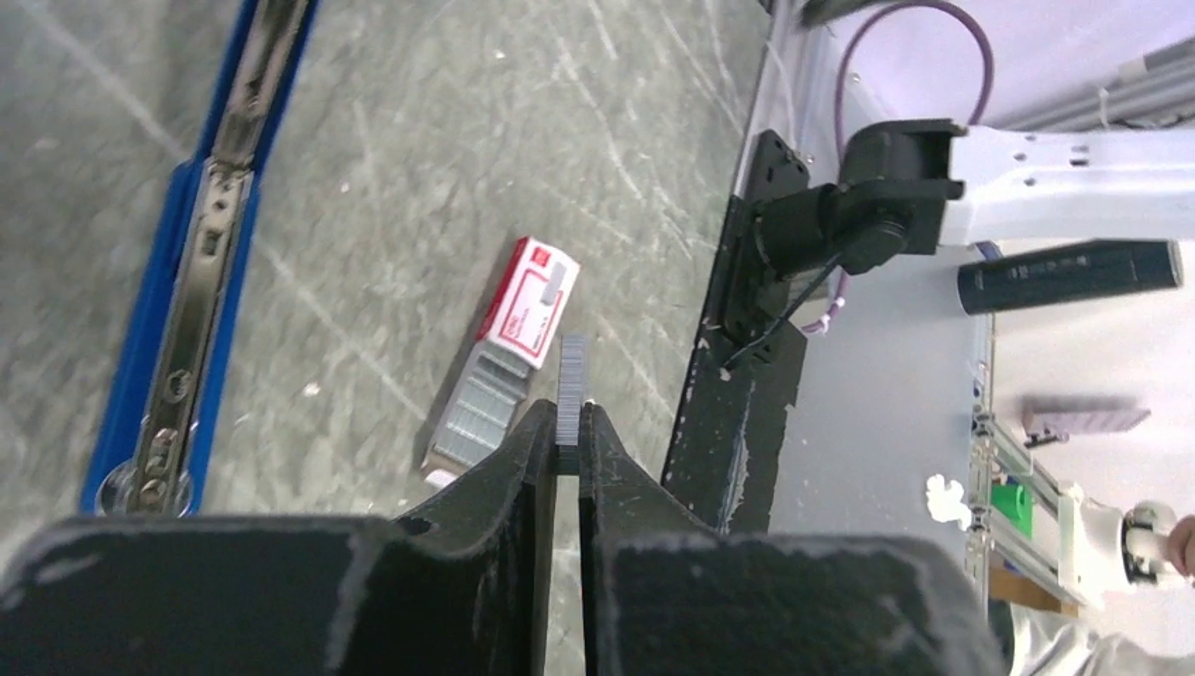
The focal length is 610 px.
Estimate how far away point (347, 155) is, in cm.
29.6
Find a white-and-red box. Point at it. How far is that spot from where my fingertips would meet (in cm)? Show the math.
Where the fingertips would meet: at (570, 413), depth ≈ 14.9 cm
White-and-red box: at (524, 313), depth ≈ 32.9 cm
Forward = object depth − fingertip depth = 32.9 − 14.9 = 18.0 cm
Right of the fingertips ≈ -3.2 cm
Down from the fingertips ≈ -3.3 cm
Distance = √(forward² + right² + down²) = √(18.0² + (-3.2)² + (-3.3)²) = 18.6 cm
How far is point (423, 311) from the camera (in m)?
0.311
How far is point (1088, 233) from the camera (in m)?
0.371
